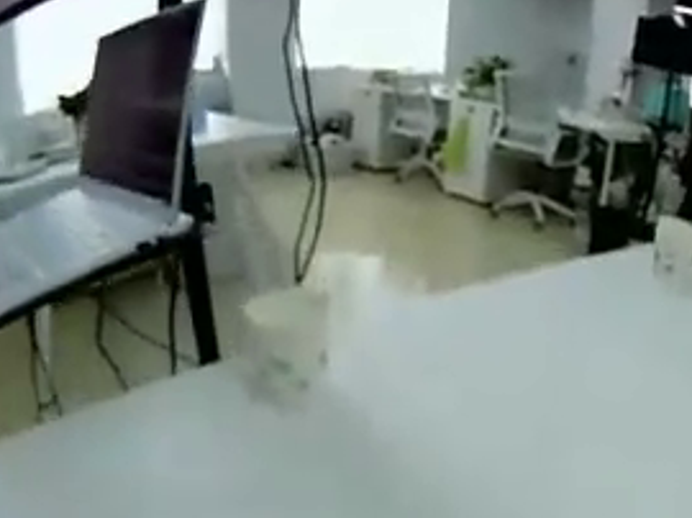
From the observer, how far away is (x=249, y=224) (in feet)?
8.324

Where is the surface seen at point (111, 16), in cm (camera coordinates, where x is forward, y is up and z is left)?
(363.7, 197.6, 177.3)

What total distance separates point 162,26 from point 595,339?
60.7cm

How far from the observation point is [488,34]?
531.9 cm

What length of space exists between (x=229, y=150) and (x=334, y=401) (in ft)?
5.281

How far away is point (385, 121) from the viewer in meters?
4.460

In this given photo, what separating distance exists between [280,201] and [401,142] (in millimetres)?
1243

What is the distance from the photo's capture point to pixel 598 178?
3.509m

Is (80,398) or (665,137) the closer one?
(80,398)

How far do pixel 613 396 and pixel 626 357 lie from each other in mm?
85

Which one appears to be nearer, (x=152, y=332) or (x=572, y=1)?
(x=152, y=332)

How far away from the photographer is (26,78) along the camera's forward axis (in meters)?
3.489

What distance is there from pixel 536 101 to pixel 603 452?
352.4 cm

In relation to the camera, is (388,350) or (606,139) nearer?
(388,350)

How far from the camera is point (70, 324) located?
2322 mm

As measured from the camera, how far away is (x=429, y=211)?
3.692m

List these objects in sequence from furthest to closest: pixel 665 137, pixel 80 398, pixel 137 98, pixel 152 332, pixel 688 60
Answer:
1. pixel 665 137
2. pixel 688 60
3. pixel 152 332
4. pixel 80 398
5. pixel 137 98

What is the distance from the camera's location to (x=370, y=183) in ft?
14.368

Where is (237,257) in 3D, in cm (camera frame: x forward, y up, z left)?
(257.5, 1.9, 51.7)

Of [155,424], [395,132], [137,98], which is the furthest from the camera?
[395,132]

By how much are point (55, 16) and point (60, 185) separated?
110.35 inches

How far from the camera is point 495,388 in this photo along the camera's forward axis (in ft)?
1.542

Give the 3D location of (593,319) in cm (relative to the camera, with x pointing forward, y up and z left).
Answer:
(60.7, -6.2, -29.7)
